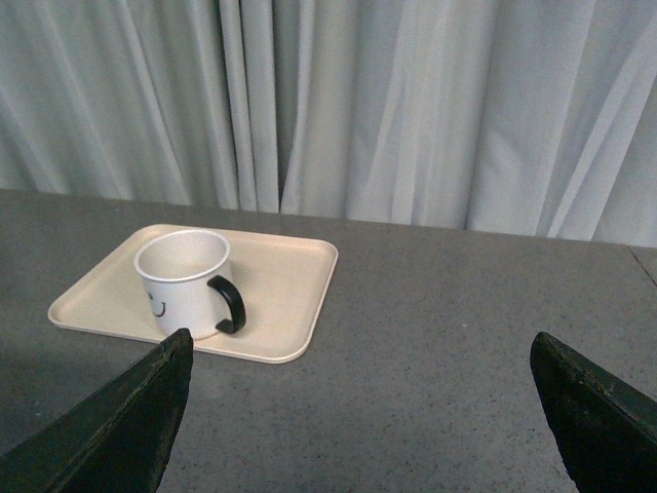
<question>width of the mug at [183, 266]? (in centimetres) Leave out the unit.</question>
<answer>8.2</answer>
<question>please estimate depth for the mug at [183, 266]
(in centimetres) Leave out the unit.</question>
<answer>45.4</answer>
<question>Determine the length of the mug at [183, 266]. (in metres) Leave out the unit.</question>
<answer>0.119</answer>
